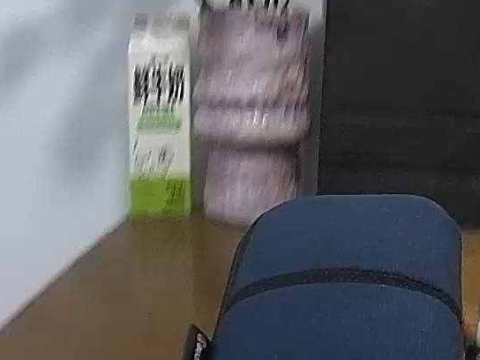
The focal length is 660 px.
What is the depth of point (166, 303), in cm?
51.8
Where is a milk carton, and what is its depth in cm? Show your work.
Pixel: (161, 58)
Opposite edges: (129, 116), (190, 116)
Apparent size = 190 - 129 = 61 px
Physical size ≈ 7.1 cm
Depth = focal length · physical size / apparent size = 660 · 7.1 / 61 = 76.8 cm
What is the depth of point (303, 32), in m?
0.715
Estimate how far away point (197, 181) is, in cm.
78.2
